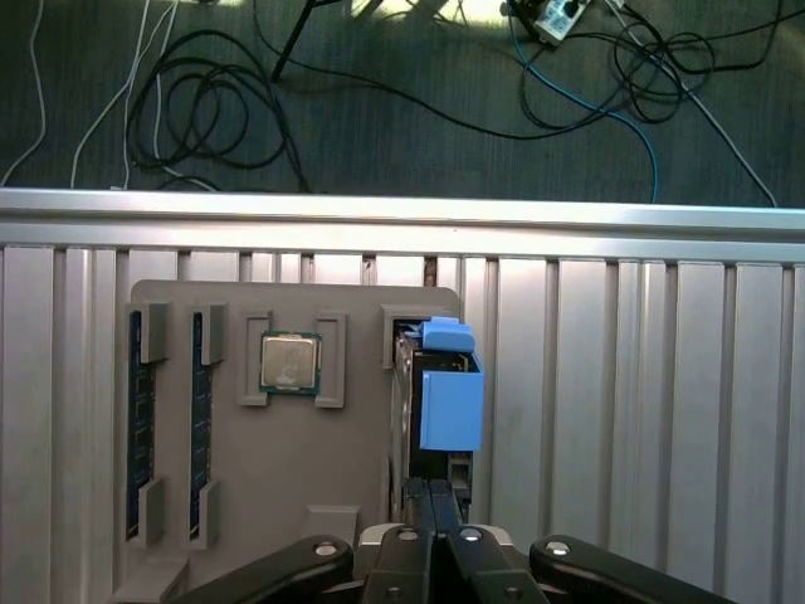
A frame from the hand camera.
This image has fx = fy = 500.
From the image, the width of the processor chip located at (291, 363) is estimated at 36mm.
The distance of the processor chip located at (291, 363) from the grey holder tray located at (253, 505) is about 98mm.
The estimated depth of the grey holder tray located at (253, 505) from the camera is 316mm.
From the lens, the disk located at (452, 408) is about 164mm away.
